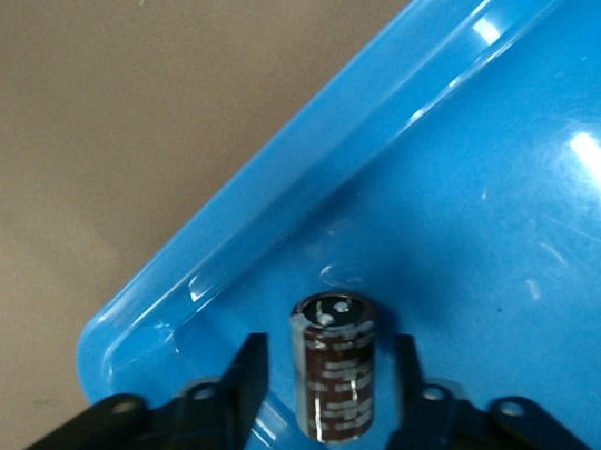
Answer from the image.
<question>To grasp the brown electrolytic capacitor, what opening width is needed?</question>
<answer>1.1 inches</answer>
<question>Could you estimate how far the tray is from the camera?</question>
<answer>5.3 inches</answer>
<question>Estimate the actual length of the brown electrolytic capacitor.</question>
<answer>2.1 inches</answer>
